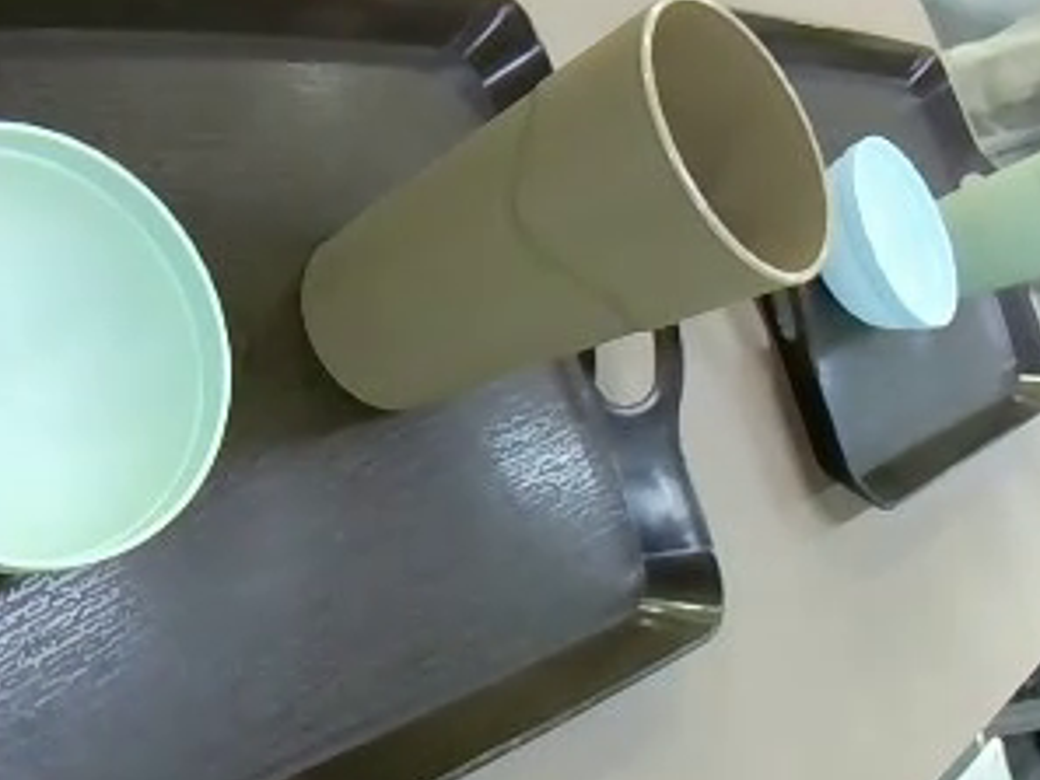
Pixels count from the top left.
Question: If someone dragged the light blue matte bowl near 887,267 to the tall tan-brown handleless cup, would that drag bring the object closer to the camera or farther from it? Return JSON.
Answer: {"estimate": "closer"}

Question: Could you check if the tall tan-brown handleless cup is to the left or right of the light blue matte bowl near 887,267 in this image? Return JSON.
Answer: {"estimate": "left"}

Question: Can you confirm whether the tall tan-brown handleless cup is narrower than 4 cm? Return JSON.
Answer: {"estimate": false}

